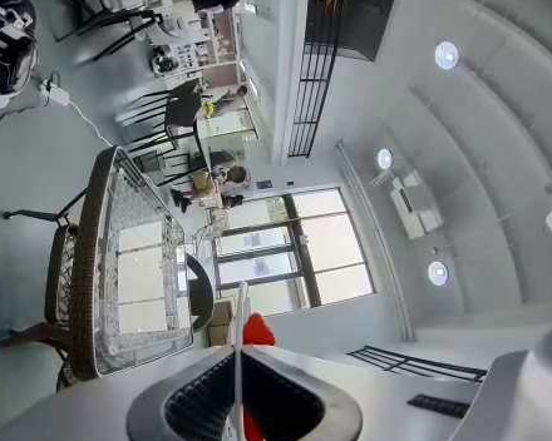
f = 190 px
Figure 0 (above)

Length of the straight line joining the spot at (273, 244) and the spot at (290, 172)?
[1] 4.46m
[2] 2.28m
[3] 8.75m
2
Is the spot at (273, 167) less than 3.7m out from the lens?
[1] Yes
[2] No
2
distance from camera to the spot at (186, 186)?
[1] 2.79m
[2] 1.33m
1
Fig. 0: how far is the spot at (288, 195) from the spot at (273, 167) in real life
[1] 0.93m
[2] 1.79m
1
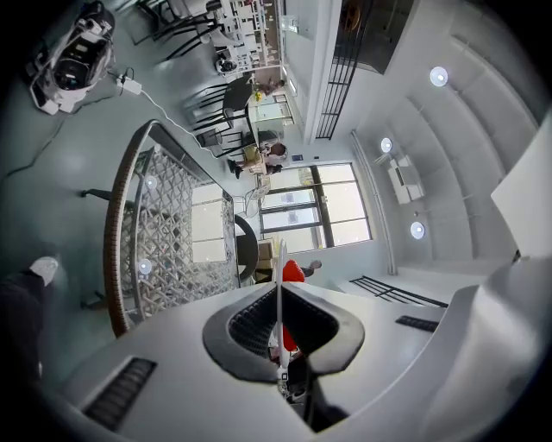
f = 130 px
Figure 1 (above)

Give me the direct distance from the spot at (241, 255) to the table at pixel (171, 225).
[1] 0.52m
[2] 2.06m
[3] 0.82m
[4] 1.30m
3
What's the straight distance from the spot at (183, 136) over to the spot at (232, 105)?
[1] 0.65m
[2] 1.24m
1
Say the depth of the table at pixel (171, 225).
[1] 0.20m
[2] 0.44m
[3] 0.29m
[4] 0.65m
3
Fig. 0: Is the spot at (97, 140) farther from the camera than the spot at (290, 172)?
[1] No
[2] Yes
1
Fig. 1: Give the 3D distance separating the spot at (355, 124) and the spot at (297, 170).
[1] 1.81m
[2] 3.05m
2
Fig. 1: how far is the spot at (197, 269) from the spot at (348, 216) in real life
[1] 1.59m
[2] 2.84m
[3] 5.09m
3
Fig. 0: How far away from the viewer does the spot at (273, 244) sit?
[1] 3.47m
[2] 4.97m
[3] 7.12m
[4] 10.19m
2
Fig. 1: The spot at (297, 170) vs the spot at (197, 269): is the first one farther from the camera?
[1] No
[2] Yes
2
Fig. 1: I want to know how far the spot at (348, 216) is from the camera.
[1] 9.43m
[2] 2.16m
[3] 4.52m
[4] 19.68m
3
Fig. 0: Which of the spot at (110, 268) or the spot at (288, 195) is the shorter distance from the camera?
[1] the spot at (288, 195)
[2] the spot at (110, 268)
2
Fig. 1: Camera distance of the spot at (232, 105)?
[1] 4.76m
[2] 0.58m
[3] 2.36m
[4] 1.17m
4
